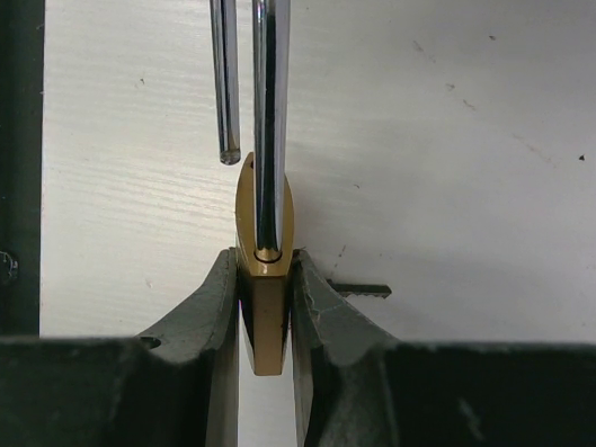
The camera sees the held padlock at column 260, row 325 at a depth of 11.5 cm.
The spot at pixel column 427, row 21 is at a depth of 15.4 cm.
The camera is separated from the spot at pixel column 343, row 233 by 17.1 cm.
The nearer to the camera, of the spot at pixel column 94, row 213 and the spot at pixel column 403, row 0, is the spot at pixel column 403, row 0.
